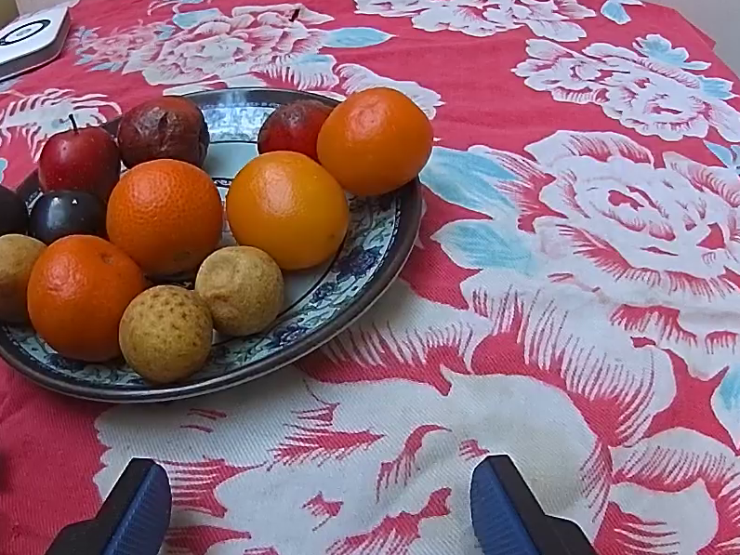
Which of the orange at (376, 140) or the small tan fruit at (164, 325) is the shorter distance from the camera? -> That's the small tan fruit.
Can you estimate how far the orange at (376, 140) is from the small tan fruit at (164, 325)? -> My estimate is 7.8 cm.
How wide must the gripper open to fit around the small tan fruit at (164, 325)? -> 2.2 cm
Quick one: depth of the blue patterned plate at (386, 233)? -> Roughly 16.6 cm.
